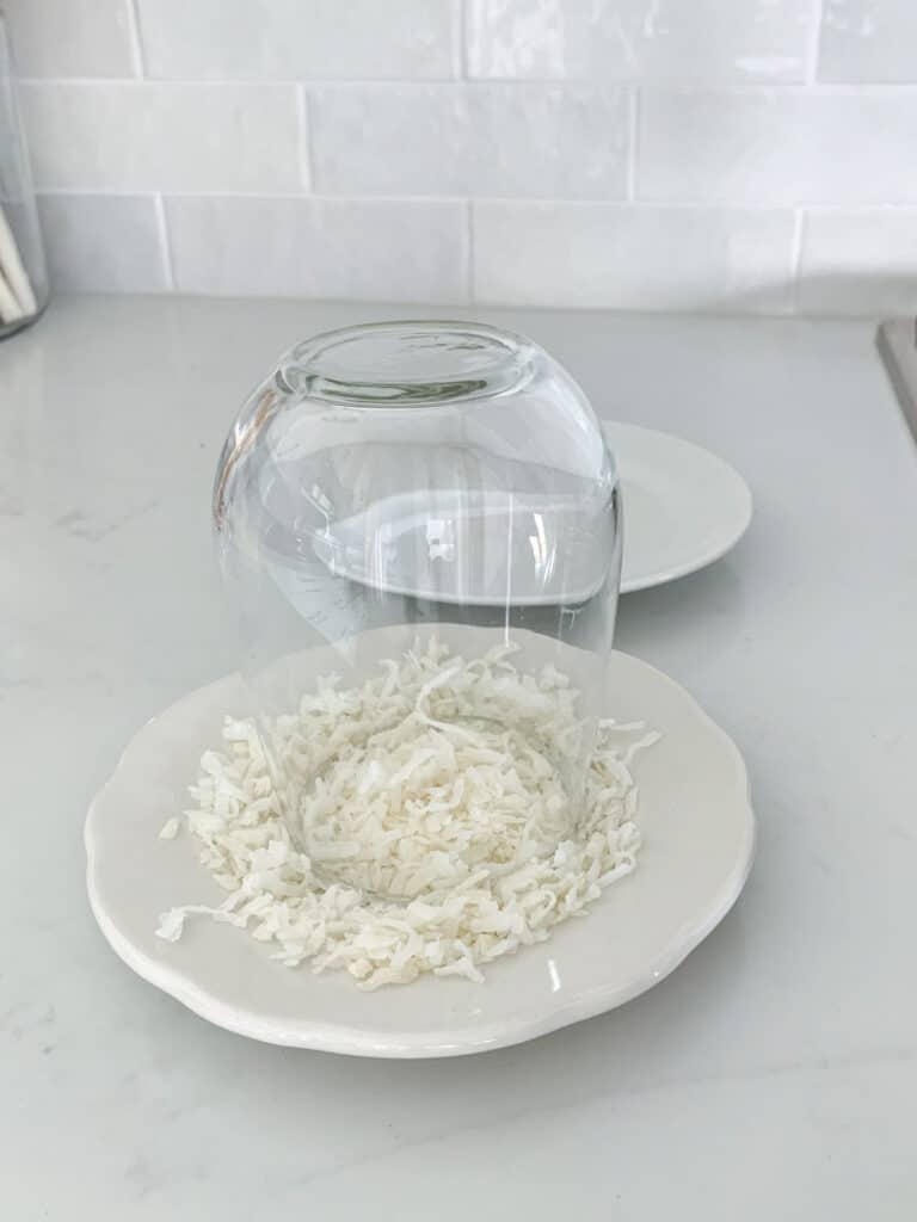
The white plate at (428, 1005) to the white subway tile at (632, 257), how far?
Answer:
roughly 67.4 cm
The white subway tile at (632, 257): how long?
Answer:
roughly 17.6 cm
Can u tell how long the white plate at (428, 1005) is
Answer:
roughly 19.6 cm
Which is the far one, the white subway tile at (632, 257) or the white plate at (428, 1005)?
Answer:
the white subway tile
